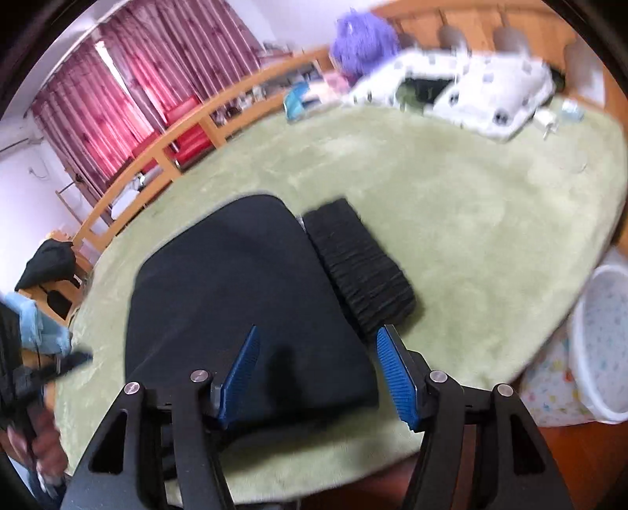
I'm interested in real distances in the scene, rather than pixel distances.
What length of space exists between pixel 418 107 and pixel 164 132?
7.517 ft

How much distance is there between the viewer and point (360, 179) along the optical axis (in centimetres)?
36.0

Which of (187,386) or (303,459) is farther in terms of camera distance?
(303,459)

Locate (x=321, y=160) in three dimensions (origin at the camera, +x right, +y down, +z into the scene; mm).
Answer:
(5, -222, 468)

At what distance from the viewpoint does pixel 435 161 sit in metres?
0.32

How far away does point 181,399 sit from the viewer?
2.35 inches

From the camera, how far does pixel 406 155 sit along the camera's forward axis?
14.02 inches

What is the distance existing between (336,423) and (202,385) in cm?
14.2

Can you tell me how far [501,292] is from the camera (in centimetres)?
16.7

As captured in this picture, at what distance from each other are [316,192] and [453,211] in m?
0.22

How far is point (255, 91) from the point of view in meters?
1.49

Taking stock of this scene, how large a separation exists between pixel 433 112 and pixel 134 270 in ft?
2.99

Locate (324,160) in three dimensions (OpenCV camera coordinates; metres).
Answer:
(0.011, -0.219, 0.463)

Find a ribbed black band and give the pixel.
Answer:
[359, 270]

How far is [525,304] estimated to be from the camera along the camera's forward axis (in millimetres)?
149

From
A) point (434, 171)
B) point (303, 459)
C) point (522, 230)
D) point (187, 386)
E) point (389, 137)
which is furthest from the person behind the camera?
point (389, 137)

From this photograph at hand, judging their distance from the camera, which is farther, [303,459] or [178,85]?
[178,85]

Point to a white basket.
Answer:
[600,337]

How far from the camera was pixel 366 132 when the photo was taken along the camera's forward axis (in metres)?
0.49
